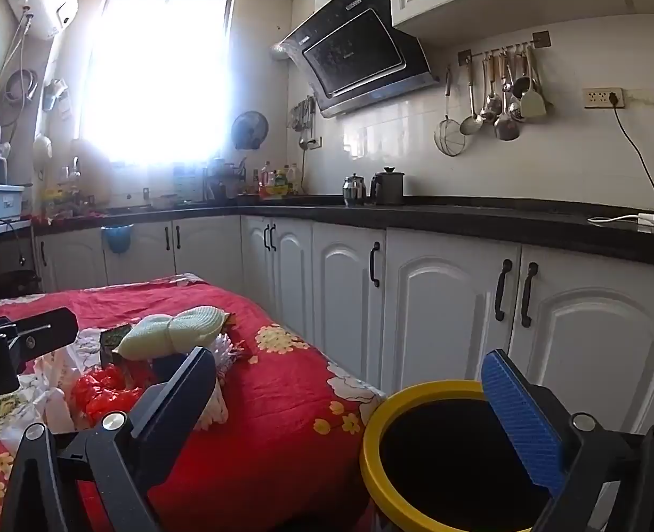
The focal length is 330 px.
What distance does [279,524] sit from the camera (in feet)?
0.762

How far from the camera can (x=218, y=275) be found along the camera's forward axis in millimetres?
1849

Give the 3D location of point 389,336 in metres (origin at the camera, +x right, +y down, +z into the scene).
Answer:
(0.178, 0.201, 0.908)

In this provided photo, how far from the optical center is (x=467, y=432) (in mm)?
394

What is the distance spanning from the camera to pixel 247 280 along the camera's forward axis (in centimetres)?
189.8

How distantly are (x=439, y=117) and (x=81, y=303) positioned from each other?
57.25 inches

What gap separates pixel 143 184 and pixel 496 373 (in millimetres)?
2418

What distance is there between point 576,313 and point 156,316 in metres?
0.657

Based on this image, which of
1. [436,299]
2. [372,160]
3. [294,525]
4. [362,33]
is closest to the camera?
[294,525]

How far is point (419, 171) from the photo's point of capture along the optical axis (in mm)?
1431

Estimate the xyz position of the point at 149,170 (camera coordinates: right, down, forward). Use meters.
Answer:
(-1.269, -0.665, 2.008)

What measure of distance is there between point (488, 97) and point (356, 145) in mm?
877

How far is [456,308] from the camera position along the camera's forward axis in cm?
69.7

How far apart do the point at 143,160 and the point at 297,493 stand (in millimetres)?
2351

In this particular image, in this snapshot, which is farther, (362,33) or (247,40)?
(247,40)

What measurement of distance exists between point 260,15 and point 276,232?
216.0 centimetres

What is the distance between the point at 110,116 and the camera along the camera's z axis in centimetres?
178.2

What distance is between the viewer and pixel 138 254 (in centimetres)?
157.1

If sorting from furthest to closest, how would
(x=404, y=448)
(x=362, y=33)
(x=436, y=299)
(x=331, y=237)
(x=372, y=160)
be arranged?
1. (x=372, y=160)
2. (x=362, y=33)
3. (x=331, y=237)
4. (x=436, y=299)
5. (x=404, y=448)

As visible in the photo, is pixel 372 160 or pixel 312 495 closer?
pixel 312 495

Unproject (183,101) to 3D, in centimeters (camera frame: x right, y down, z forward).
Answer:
(-109.1, -121.2, 205.7)

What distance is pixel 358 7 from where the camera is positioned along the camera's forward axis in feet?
3.737

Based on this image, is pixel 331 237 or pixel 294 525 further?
pixel 331 237
